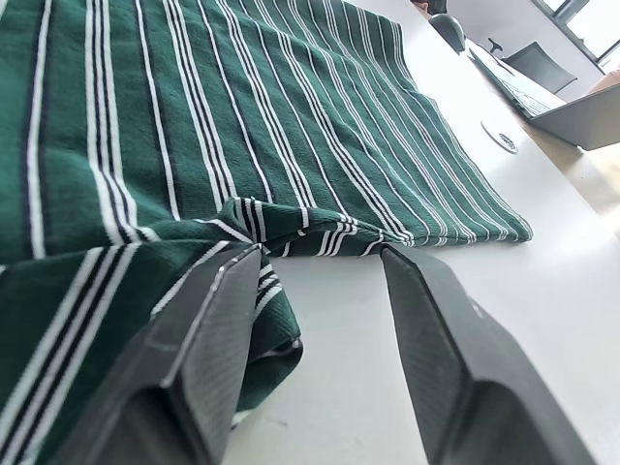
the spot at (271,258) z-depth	13 centimeters
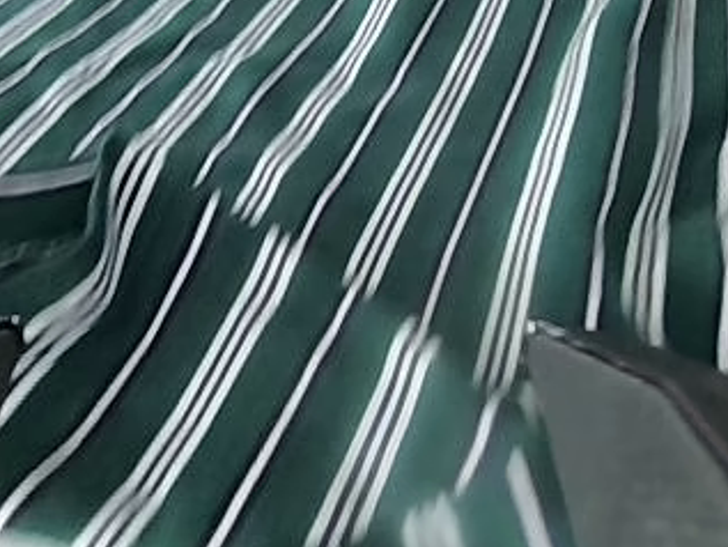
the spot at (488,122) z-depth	23 centimeters
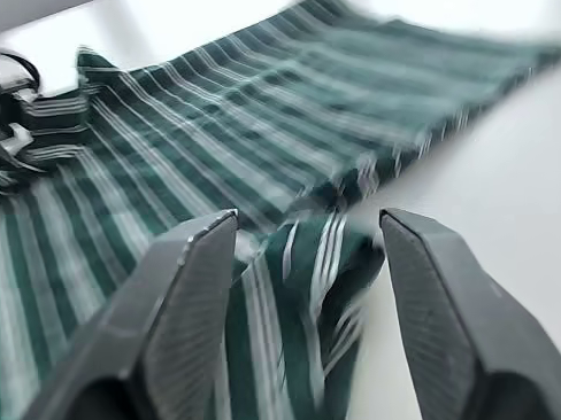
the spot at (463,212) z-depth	18 centimeters
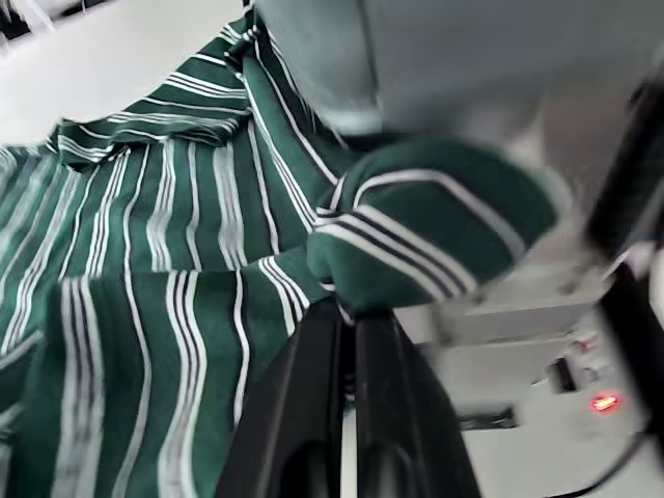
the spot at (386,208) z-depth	8 centimeters
